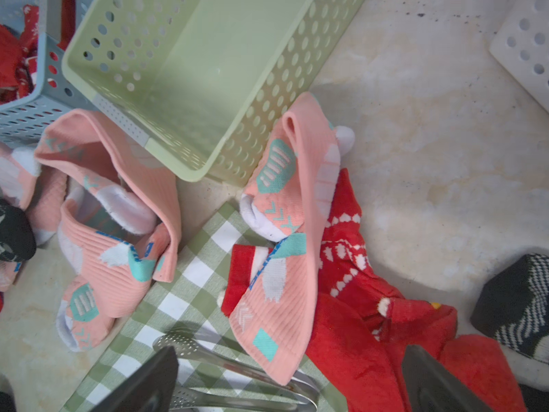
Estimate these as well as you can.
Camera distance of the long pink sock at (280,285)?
7.7 inches
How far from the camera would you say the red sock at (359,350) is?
6.4 inches
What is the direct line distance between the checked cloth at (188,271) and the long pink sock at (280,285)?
4.3 inches
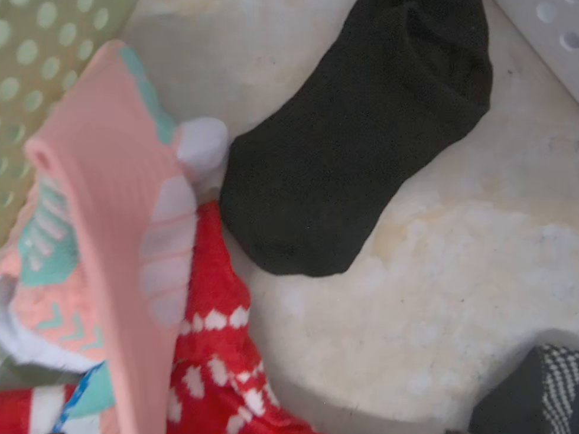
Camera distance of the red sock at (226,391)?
7.4 inches
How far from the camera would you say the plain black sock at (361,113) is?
7.3 inches
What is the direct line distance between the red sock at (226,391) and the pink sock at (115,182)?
4.3 inches
